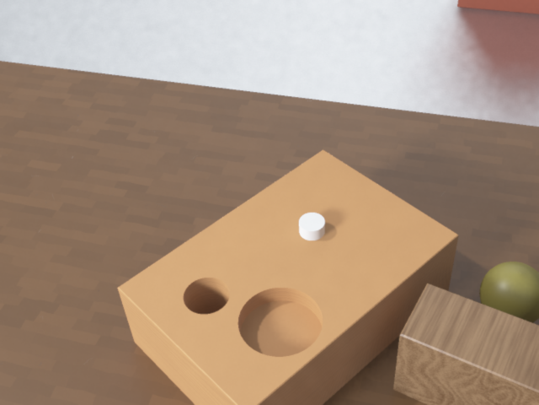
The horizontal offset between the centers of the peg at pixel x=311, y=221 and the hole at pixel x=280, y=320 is 7 centimeters.
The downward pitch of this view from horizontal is 44 deg.
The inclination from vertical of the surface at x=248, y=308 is 2 deg.
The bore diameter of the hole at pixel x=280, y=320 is 5 centimeters.
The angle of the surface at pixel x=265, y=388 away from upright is 90 deg.
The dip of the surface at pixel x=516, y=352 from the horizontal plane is 0 deg.
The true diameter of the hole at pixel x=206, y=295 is 3 centimeters.
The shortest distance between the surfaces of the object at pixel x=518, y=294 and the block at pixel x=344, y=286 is 2 centimeters.
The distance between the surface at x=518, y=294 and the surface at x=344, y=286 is 10 centimeters.
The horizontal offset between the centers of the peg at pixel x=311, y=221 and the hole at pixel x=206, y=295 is 8 centimeters.
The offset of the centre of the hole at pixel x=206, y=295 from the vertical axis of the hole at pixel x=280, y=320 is 5 centimeters.
